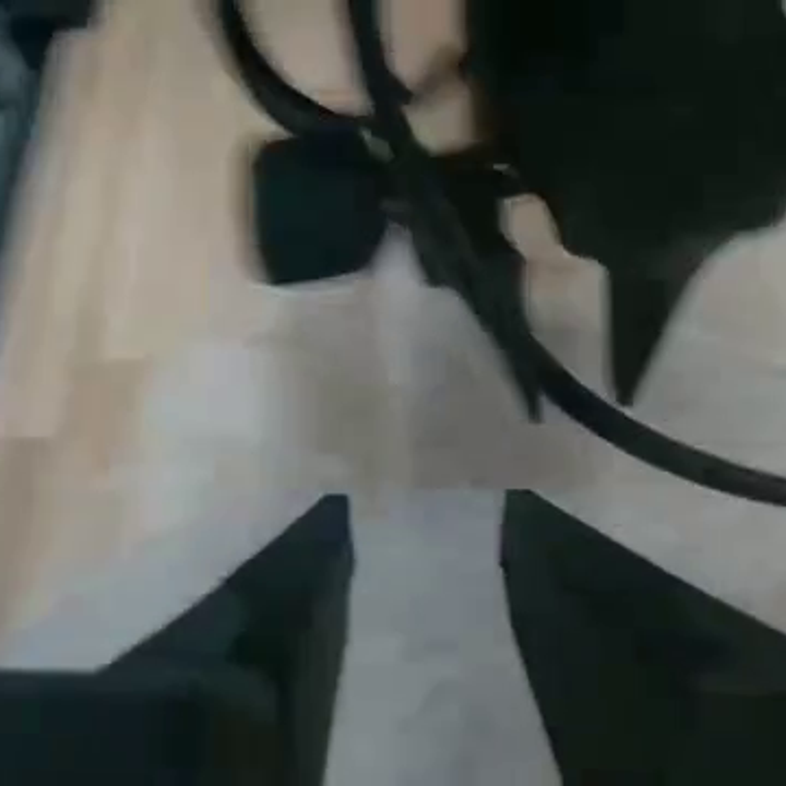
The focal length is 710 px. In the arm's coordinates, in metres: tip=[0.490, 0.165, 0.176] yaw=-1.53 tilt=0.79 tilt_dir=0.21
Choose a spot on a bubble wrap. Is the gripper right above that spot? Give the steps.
Bubble wrap: pixel (424, 634)
Going straight down, the gripper lands at: (461, 632)
Error right in the image: about -0.014 m
Error up in the image: about -0.001 m
Image right, in the arm's axes = (cos(yaw), sin(yaw)) = (cos(-1.53), sin(-1.53)) = (0.041, -0.999)
Image up, in the arm's axes = (-sin(yaw), cos(yaw)) = (0.999, 0.041)
Move = error right * image right + error up * image up = -0.014 * (0.041, -0.999) + (-0.001) * (0.999, 0.041) = (-0.002, 0.014) m
New position = tip + move = (0.490, 0.165) + (-0.002, 0.014) = (0.488, 0.179) m
Distance to move = sqrt((-0.002)^2 + 0.014^2) = 0.014 m
Lined up (within 0.02 m)? 0.014 < 0.02, so yes
